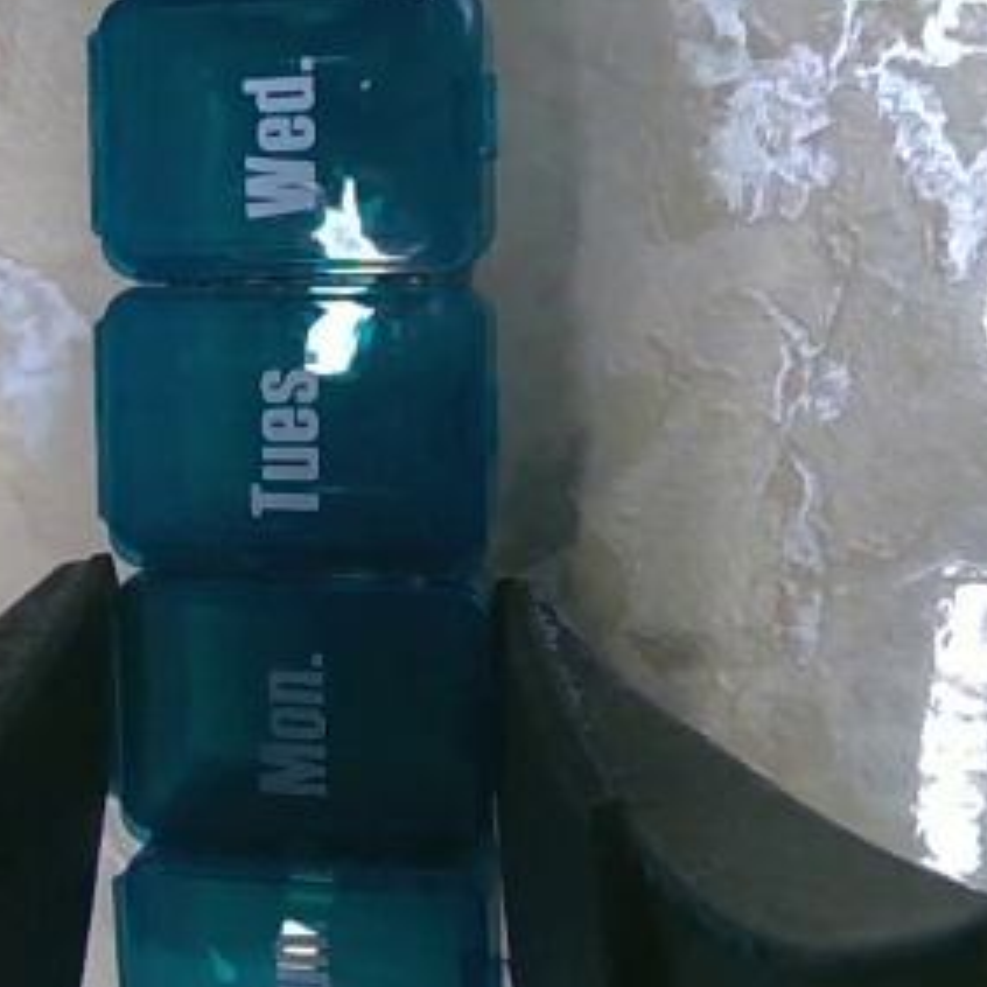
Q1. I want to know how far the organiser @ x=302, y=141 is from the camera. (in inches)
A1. 5.1 inches

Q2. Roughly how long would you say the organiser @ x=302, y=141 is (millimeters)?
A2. 39 millimeters

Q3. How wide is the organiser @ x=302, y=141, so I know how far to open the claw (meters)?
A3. 0.026 meters

